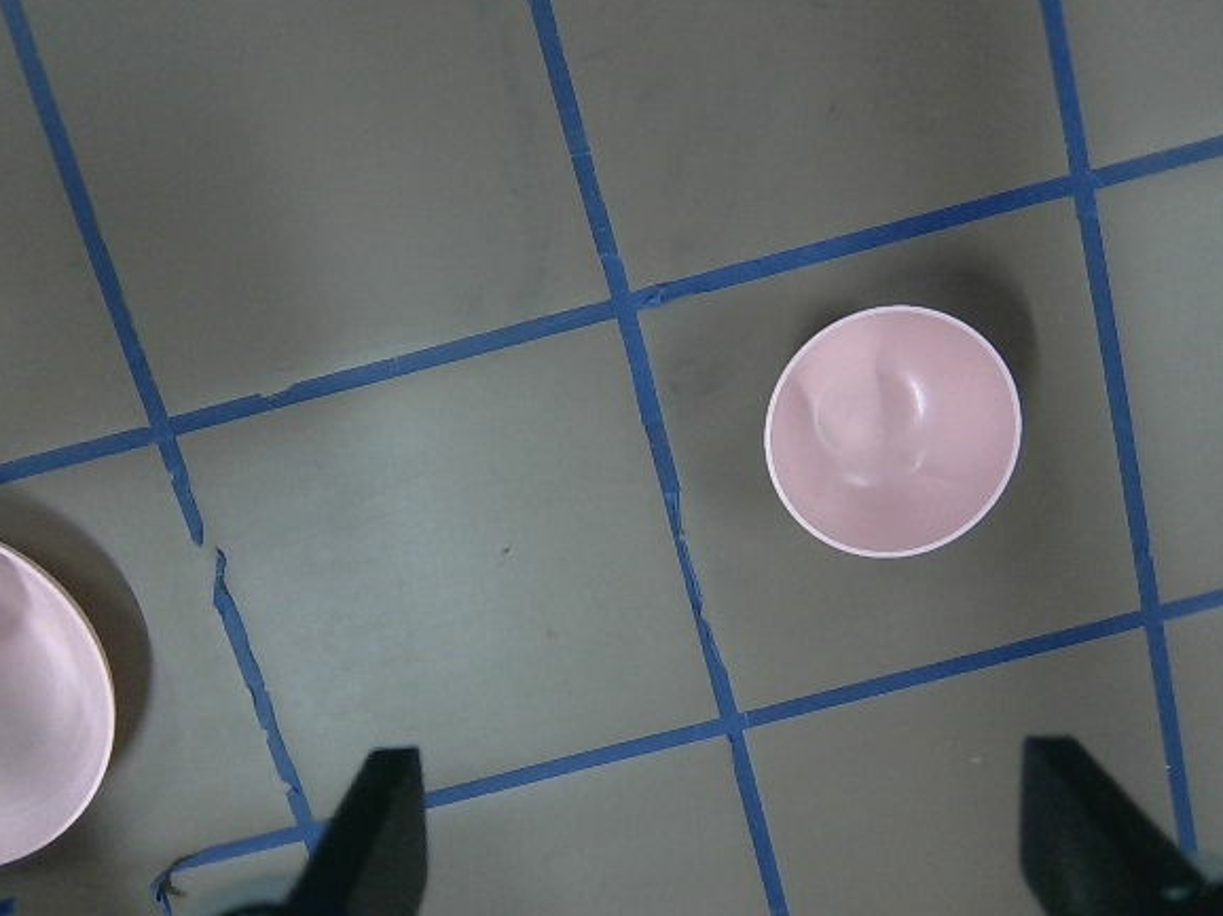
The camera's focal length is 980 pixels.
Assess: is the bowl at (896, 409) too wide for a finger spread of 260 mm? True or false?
False.

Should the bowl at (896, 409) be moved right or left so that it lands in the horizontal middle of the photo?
Left.

